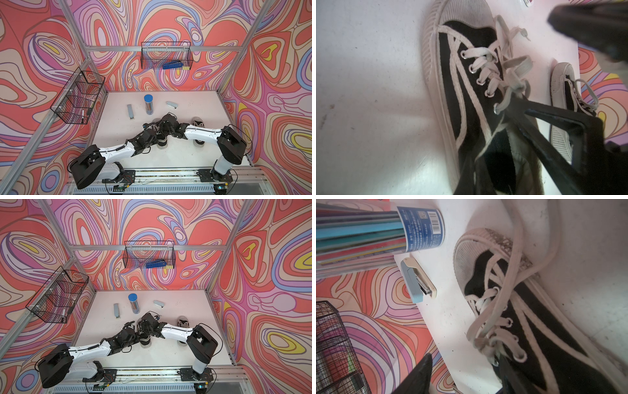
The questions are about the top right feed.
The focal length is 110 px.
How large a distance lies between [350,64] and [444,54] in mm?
76

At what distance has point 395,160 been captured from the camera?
10.3 centimetres

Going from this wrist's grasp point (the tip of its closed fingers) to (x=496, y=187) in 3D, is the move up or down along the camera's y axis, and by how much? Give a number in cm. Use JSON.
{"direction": "down", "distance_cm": 3.0}

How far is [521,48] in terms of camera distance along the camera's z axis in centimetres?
23.8

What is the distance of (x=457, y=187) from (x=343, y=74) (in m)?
0.117

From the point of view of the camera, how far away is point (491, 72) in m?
0.108

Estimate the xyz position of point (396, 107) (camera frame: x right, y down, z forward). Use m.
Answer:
(-0.074, 0.010, 0.105)

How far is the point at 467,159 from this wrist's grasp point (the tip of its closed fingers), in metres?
0.015

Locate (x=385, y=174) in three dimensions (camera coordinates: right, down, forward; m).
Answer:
(-0.079, 0.066, 0.099)

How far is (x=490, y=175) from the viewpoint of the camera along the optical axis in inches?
4.02

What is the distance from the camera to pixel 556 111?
95 millimetres

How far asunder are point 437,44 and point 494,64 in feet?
0.190

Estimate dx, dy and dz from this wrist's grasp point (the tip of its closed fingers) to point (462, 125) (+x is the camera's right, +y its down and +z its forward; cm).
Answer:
(-0.9, -2.6, 0.4)

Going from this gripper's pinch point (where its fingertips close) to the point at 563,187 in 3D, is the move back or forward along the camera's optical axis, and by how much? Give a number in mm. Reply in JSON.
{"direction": "back", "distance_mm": 20}

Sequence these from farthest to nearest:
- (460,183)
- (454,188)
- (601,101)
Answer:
1. (601,101)
2. (454,188)
3. (460,183)

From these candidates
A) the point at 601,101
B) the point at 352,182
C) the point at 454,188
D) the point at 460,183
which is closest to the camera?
the point at 460,183

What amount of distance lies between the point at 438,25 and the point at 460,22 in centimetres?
2.3

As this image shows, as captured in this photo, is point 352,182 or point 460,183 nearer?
point 460,183

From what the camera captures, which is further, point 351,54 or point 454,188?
point 454,188

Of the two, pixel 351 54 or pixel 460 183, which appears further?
pixel 351 54

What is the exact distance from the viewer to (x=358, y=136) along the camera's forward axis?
0.296ft

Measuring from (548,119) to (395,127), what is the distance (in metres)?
0.142

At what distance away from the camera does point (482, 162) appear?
0.079m

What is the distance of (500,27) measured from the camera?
0.663ft

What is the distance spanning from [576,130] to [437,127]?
13.7 centimetres

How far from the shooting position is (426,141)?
0.120m

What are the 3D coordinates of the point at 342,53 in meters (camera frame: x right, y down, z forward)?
(-0.104, -0.032, 0.087)
